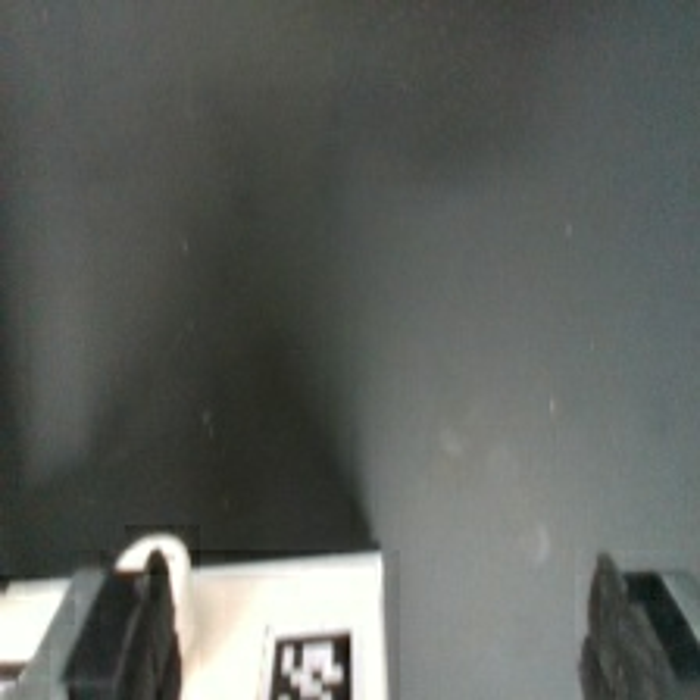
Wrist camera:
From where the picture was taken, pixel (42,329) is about 13 cm away.
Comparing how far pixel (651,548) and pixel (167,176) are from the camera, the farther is pixel (651,548).
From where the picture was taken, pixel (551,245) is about 13 cm away.
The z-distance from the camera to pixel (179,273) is 13 cm.
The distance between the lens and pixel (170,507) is 14 cm.
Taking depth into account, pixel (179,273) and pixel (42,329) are 4 cm apart.
